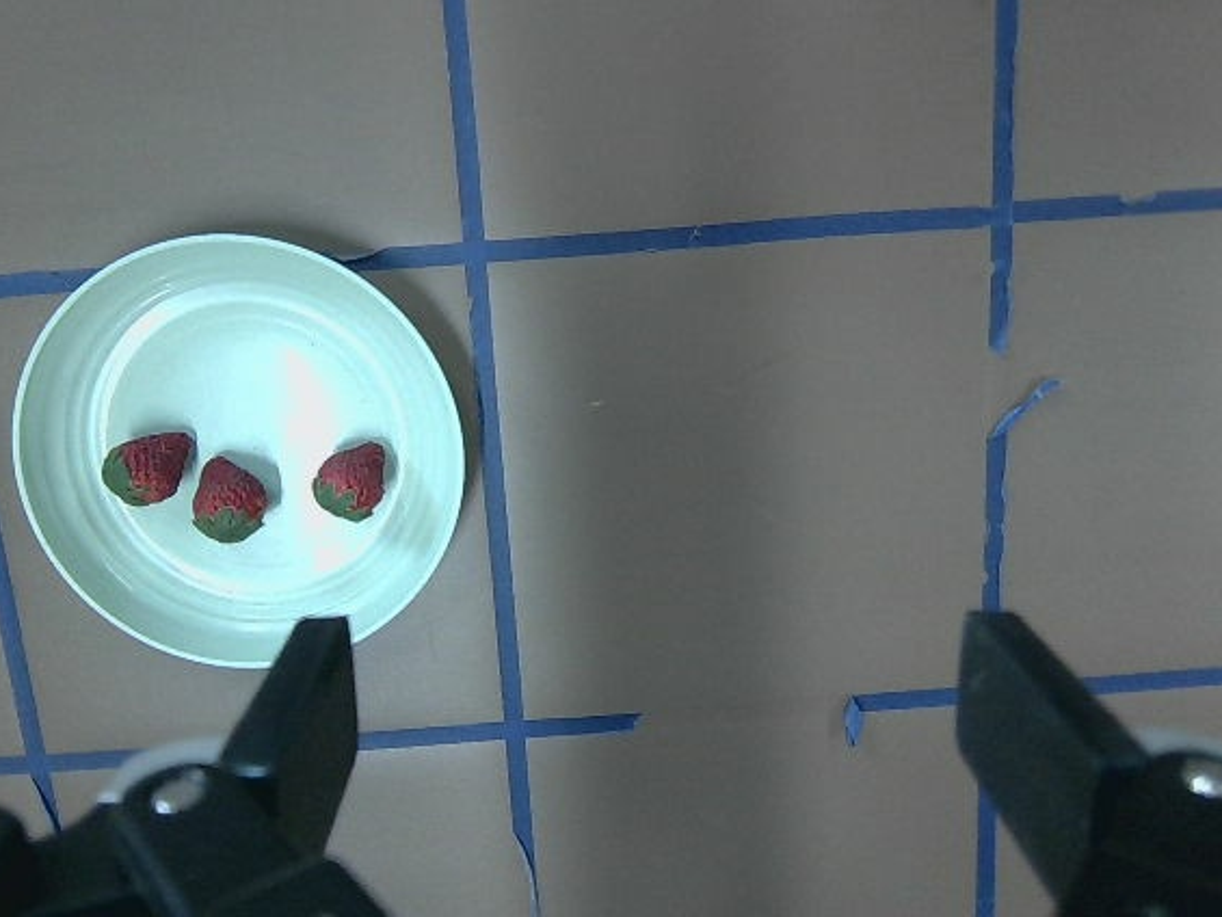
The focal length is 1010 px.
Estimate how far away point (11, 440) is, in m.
0.47
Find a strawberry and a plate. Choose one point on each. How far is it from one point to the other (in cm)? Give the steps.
Strawberry: pixel (143, 472), depth ≈ 43.8 cm
Plate: pixel (245, 342), depth ≈ 45.4 cm
Gap in the image plane ≈ 6.9 cm
Depth gap = 45.4 - 43.8 = 1.6 cm
Straight-line distance = √(gap in the image plane² + depth gap²) = √(6.9² + 1.6²) = 7.1 cm
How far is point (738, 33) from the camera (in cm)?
43.4
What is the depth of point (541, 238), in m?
0.45
